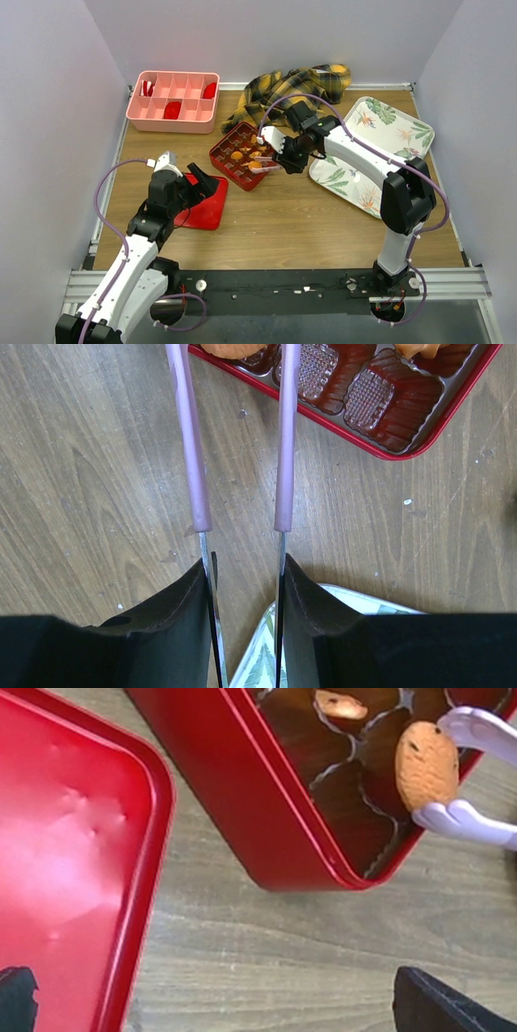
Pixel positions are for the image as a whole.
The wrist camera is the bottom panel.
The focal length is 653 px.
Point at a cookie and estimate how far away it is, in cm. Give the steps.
Position in the image: (424, 765)
Edge pixels: (424, 721), (428, 804)
Size in pixels = sqrt((428 - 424)**2 + (804 - 721)**2) = 83 px
Real size ~ 3.5 cm
Distance = focal length * real size / size in pixels = 653 * 3.5 / 83 = 27.5 cm
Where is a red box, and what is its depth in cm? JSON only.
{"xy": [198, 727], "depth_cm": 25.4}
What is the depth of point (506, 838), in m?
0.264
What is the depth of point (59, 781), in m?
0.249
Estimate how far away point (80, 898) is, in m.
0.254
